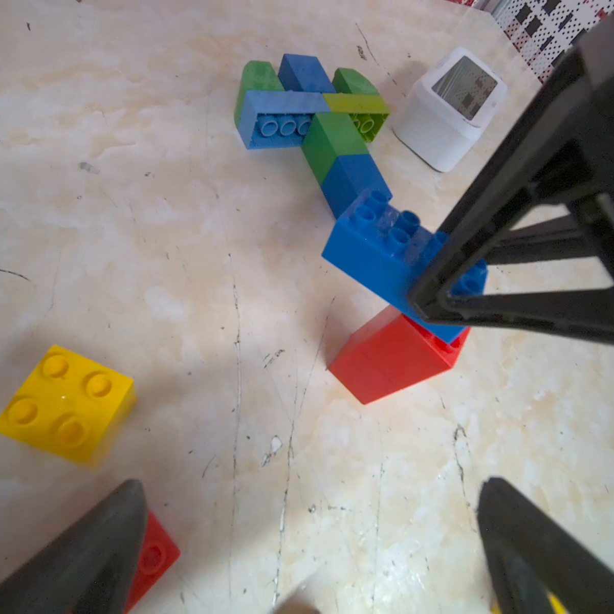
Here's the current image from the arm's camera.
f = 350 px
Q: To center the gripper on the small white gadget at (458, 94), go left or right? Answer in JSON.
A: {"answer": "right"}
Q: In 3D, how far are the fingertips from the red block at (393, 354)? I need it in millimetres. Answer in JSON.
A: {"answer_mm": 88}
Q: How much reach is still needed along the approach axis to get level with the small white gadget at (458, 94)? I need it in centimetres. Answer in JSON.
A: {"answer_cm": 31}
